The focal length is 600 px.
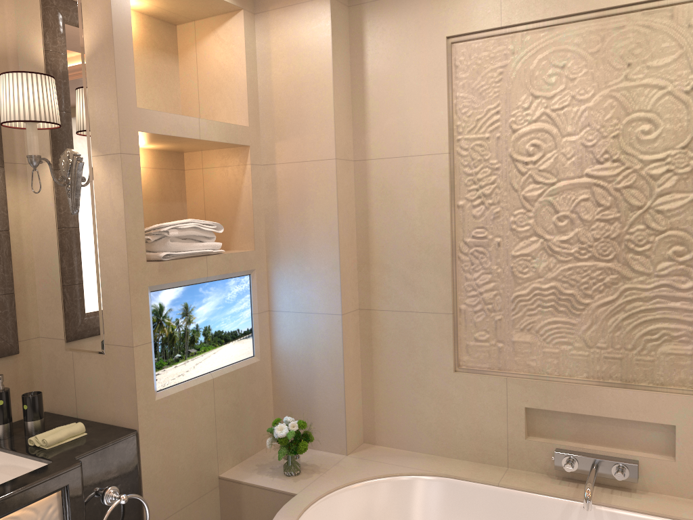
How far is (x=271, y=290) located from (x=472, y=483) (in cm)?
114

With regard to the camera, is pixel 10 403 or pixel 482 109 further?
pixel 482 109

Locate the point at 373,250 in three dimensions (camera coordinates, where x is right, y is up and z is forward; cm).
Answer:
(11, 4, 256)

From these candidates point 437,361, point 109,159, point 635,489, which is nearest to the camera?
point 109,159

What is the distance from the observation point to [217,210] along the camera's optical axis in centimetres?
266

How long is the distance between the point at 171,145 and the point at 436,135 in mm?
1062

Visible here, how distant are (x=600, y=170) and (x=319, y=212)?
1.08 m

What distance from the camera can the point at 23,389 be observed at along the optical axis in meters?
2.18

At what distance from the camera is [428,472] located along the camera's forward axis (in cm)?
234

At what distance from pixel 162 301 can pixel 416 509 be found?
1.24 m

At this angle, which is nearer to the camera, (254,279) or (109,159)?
(109,159)

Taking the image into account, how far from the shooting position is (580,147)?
2.15 meters

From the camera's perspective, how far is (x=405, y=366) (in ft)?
8.30

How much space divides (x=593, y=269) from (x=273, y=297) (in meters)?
1.31

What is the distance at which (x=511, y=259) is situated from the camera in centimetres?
230

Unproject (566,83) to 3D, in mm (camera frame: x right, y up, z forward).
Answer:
(789, 633, 2155)

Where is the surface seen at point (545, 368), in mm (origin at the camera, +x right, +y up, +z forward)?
(757, -412, 2278)

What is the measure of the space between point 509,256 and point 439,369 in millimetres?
543

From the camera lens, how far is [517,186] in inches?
89.4

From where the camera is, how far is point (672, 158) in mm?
2019

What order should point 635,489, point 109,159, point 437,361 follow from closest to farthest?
point 109,159
point 635,489
point 437,361

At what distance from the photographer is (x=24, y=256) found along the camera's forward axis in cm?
218
